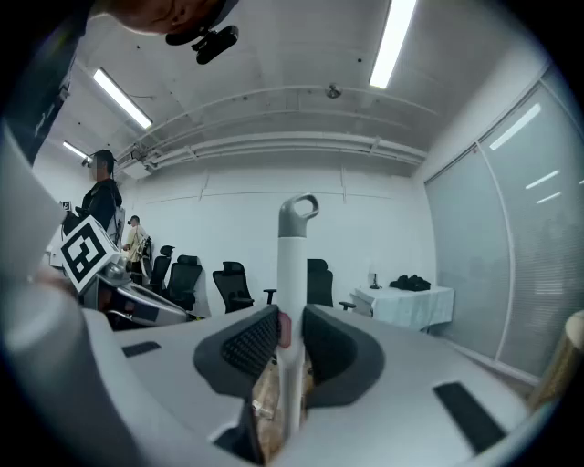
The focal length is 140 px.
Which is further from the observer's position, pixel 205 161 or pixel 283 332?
pixel 205 161

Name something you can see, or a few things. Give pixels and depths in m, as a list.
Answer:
- white pole handle (290, 265): 0.098 m

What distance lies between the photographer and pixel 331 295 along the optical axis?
1.626 meters

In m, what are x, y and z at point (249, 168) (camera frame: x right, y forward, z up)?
(-0.747, 2.148, 1.176)

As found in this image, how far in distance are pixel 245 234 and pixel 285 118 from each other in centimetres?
188.0

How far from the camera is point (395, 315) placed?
1080 mm

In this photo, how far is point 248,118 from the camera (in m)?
1.643

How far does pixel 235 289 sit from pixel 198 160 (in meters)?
2.628

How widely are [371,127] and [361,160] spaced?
1.994 ft

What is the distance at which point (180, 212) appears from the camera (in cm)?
207.5

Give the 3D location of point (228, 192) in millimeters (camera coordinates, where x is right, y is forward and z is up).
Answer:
(-1061, 2076, 723)

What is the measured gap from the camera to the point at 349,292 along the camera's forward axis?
5.632ft

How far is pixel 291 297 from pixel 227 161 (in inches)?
111.03

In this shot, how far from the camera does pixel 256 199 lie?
2027 mm

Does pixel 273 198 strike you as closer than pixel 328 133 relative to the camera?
No

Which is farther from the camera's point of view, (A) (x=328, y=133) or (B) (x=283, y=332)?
(A) (x=328, y=133)

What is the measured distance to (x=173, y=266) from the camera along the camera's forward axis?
1.682 meters

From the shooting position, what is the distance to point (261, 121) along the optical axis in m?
1.737
